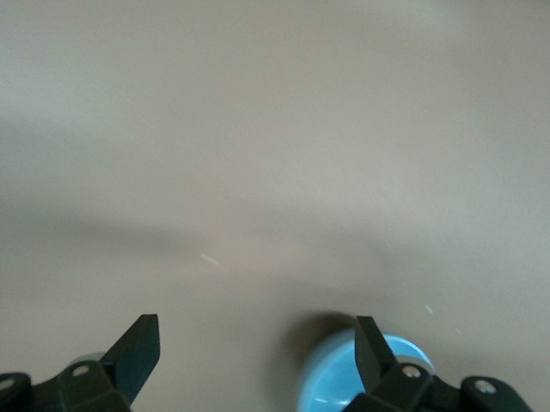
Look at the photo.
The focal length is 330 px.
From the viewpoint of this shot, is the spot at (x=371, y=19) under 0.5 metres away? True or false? true
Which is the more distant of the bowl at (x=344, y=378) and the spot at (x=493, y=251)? spot at (x=493, y=251)
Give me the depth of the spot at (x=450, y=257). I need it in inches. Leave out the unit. 14.1
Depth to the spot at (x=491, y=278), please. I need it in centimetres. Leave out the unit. 37.5
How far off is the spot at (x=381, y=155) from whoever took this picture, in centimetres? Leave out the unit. 32.5
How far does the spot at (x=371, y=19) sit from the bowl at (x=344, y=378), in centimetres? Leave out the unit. 33.4
